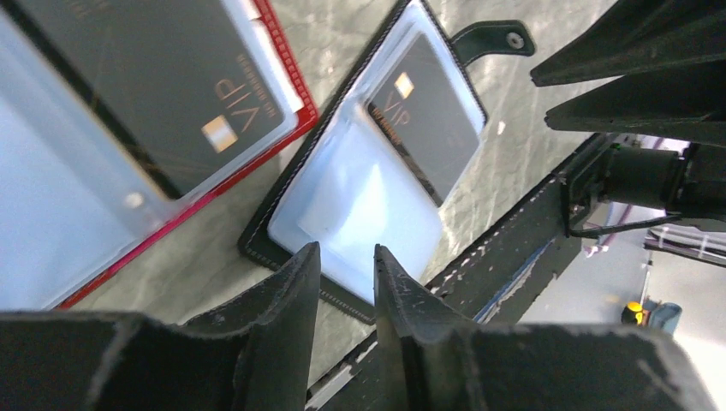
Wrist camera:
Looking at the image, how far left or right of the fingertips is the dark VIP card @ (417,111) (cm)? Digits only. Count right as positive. +3.5
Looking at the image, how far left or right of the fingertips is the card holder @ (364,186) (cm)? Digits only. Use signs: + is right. +0.7
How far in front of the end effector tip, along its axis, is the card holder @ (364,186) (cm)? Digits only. 4.3
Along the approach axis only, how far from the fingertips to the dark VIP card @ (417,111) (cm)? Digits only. 8.3
